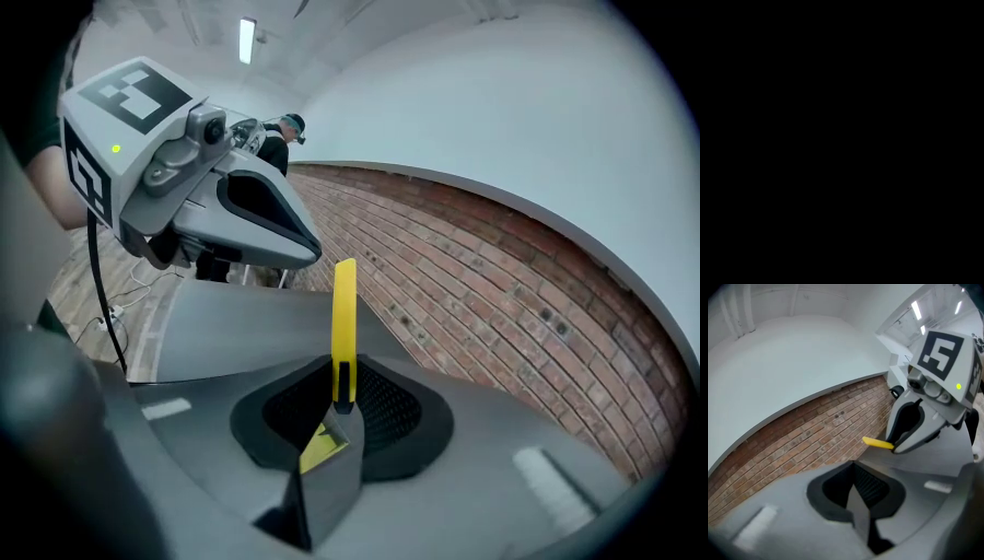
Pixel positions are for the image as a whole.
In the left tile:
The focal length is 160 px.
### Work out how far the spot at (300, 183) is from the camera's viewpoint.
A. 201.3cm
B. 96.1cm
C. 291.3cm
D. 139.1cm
A

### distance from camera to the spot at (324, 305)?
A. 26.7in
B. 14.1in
A

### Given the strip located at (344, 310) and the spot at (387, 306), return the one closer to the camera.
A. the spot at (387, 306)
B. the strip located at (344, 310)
B

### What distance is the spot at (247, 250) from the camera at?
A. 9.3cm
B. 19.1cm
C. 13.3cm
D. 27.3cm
A

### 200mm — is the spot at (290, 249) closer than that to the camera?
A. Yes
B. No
A

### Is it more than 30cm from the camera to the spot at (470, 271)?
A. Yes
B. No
A

